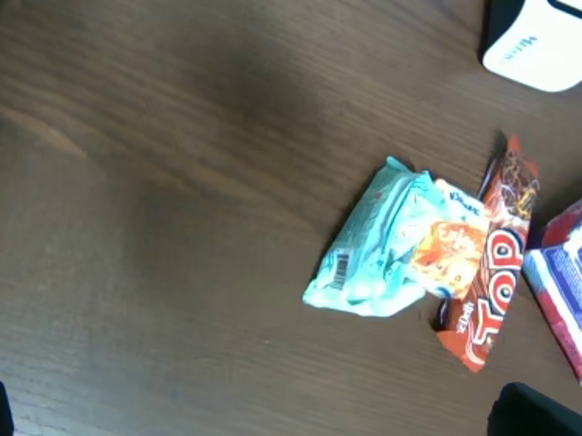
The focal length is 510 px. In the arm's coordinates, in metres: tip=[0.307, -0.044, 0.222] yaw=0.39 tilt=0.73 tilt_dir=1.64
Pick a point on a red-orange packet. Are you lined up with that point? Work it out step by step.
Red-orange packet: at (472, 315)
Spot straight below the gripper: (145, 367)
Offset right in the picture ≈ 0.221 m
Offset up in the picture ≈ 0.035 m
Picture right, in the arm's axes = (cos(yaw), sin(yaw)) = (cos(0.39), sin(0.39)) = (0.925, 0.380)
Picture up, in the arm's axes = (-sin(yaw), cos(yaw)) = (-0.380, 0.925)
Move = offset right · picture right + offset up · picture up = 0.221 · (0.925, 0.380) + 0.035 · (-0.380, 0.925) = (0.191, 0.116) m
Goal = tip + move = (0.307, -0.044) + (0.191, 0.116) = (0.498, 0.072) m
Distance to move = √(0.191² + 0.116²) = 0.223 m
Lined up (within 0.02 m)? 0.223 ≥ 0.02, so no
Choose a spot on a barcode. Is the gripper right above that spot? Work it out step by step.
Barcode: at (339, 283)
Spot straight below the gripper: (145, 367)
Offset right in the picture ≈ 0.118 m
Offset up in the picture ≈ 0.054 m
Picture right, in the arm's axes = (cos(yaw), sin(yaw)) = (cos(0.39), sin(0.39)) = (0.925, 0.380)
Picture up, in the arm's axes = (-sin(yaw), cos(yaw)) = (-0.380, 0.925)
Move = offset right · picture right + offset up · picture up = 0.118 · (0.925, 0.380) + 0.054 · (-0.380, 0.925) = (0.089, 0.095) m
Goal = tip + move = (0.307, -0.044) + (0.089, 0.095) = (0.396, 0.051) m
Distance to move = √(0.089² + 0.095²) = 0.130 m
Lined up (within 0.02 m)? 0.130 ≥ 0.02, so no
